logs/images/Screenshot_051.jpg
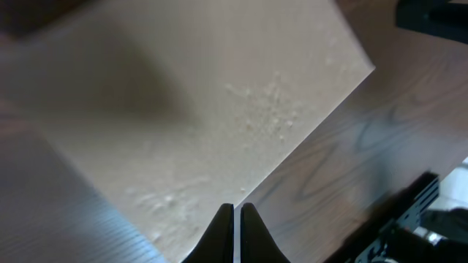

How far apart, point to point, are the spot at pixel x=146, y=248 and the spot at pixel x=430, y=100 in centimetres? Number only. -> 58.9
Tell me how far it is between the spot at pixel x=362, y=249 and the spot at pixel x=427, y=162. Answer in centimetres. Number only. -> 27.8
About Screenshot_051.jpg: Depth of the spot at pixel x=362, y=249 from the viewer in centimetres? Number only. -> 42.2
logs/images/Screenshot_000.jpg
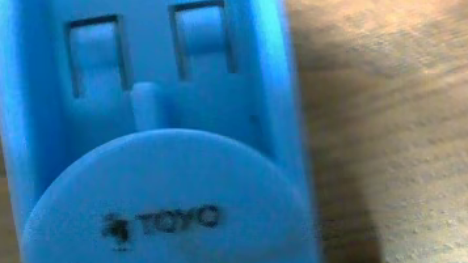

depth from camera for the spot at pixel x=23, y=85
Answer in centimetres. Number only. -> 7.5
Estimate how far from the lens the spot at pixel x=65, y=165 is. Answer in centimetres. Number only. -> 8.3
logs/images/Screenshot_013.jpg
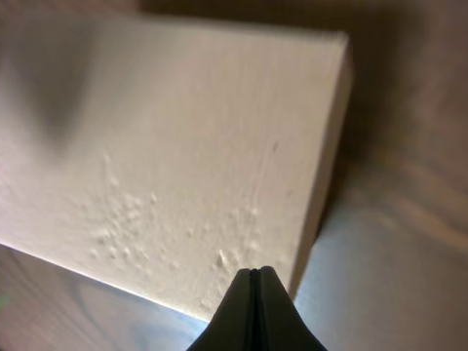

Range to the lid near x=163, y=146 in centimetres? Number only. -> 16.3
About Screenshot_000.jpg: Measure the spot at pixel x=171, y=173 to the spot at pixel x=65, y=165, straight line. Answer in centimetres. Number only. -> 2.9
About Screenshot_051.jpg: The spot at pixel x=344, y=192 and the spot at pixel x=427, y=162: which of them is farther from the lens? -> spot at pixel x=427, y=162
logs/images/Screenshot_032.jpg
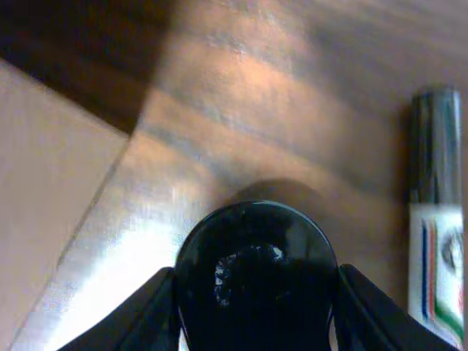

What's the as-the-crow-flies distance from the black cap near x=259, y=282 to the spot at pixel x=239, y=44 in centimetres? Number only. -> 7.8
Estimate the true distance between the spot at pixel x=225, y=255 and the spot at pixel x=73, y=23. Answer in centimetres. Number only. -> 9.3
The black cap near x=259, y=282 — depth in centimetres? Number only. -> 8.4
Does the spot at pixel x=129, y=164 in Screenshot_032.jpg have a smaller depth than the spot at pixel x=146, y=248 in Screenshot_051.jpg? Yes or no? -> yes
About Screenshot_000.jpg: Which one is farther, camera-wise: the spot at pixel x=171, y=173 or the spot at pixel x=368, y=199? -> spot at pixel x=368, y=199
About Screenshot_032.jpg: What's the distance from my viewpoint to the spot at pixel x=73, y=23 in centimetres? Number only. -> 11.0
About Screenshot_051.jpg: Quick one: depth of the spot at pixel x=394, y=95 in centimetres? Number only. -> 42.8
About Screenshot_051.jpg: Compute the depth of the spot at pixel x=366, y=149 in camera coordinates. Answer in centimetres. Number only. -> 41.6
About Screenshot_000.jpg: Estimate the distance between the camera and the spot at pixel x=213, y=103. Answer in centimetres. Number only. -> 8.8
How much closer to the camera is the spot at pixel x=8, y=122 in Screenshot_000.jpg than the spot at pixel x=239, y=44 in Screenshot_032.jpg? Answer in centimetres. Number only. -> 3.6
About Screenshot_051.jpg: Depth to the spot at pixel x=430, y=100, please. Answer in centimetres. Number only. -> 49.1
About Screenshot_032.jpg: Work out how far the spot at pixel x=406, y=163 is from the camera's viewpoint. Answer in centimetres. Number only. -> 10.6
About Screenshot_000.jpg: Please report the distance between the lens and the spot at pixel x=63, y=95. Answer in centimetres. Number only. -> 8.6
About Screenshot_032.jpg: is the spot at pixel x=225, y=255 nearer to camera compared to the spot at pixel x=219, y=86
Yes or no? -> yes
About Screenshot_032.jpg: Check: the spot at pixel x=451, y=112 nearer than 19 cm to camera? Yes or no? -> yes
